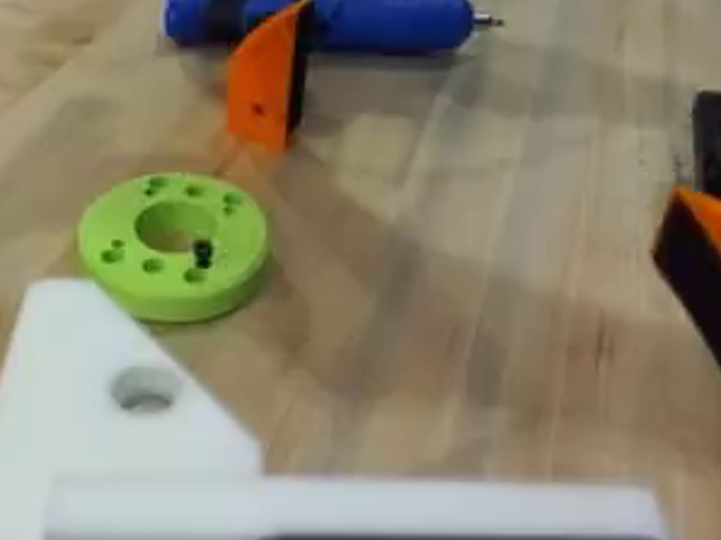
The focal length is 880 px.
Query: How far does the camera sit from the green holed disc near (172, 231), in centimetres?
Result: 42.6 cm
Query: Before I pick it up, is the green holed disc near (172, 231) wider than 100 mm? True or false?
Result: false
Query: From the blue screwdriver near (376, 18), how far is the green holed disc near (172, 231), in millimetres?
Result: 225 mm
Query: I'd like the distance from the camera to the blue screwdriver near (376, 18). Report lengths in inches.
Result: 22.4 in
